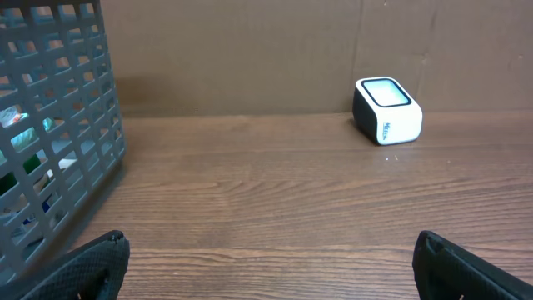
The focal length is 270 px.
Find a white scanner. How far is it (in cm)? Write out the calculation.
Position in the image: (387, 110)
Edges: (352, 111), (421, 111)
Apparent size = 421 − 352 = 69 px
Real size ≈ 12.1 cm
Distance = focal length × real size / apparent size = 270 × 12.1 / 69 = 47.3 cm
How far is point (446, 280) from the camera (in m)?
0.07
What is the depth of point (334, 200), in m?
0.36
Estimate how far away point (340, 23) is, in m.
0.53
